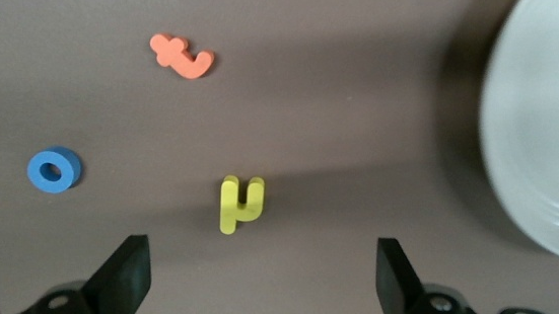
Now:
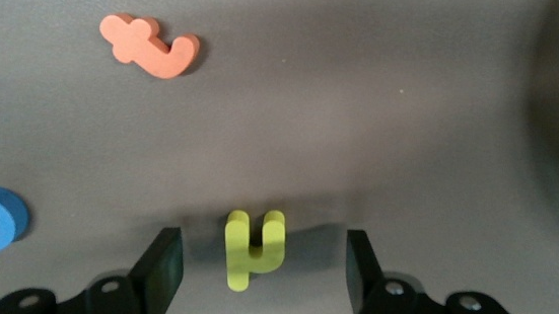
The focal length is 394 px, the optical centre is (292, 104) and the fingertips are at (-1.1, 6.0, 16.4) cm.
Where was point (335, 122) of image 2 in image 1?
[303, 116]
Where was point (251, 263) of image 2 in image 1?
[237, 213]
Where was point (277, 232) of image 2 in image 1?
[258, 192]
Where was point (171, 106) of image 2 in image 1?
[191, 98]
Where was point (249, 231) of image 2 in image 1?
[237, 190]
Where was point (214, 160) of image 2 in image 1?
[217, 138]
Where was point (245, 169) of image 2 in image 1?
[238, 145]
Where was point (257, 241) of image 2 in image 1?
[243, 199]
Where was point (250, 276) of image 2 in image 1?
[236, 223]
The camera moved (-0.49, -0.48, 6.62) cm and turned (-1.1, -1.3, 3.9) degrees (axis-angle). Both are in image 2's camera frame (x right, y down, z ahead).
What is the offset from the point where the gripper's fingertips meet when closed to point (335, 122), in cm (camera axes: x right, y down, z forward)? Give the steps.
Same point in image 1: (303, 116)
Lens distortion: small
Without the rotation = (303, 116) rotated by (1.1, 1.3, -3.9) degrees = (312, 107)
Disparity in x = 312 − 335 = -23 px
Pixels from centre = 312 − 292 = 20 px
Depth = (focal length × move right − pixels from centre × move ahead) ÷ disparity = (394 × (-0.49) − 20 × 6.62) ÷ (-23) = (-193.06 − 132.4) ÷ (-23) = -325.46 ÷ (-23) = 14.2 cm
Right of the camera = (x − centre x) × depth ÷ focal length = (335 − 292) × 14.2 ÷ 394 = 1.5 cm
Down from the camera = (y − centre y) × depth ÷ focal length = (122 − 104) × 14.2 ÷ 394 = 0.6 cm
From the fingertips = (right, down, depth) − fingertips = (1.5, 0.6, 14.2) − (-1.1, 6.0, 16.4) = (2.6, -5.4, -2.2) cm
Between the fingers? no
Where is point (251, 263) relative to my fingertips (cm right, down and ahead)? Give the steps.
Same point in image 1: (237, 213)
Lens distortion: small
Without the rotation = (237, 213) rotated by (1.1, 1.3, -3.9) degrees = (254, 208)
Disparity in y = 208 − 263 = -55 px
Pixels from centre = 208 − 104 = 104 px
Depth = (focal length × move down − pixels from centre × move ahead) ÷ disparity = (394 × (-0.48) − 104 × 6.62) ÷ (-55) = (-189.12 − 688.48) ÷ (-55) = -877.6 ÷ (-55) = 16.0 cm
Right of the camera = (x − centre x) × depth ÷ focal length = (251 − 292) × 16.0 ÷ 394 = -1.7 cm
Down from the camera = (y − centre y) × depth ÷ focal length = (263 − 104) × 16.0 ÷ 394 = 6.5 cm
From the fingertips = (right, down, depth) − fingertips = (-1.7, 6.5, 16.0) − (-1.1, 6.0, 16.4) = (-0.6, 0.5, -0.4) cm
Between the fingers? yes
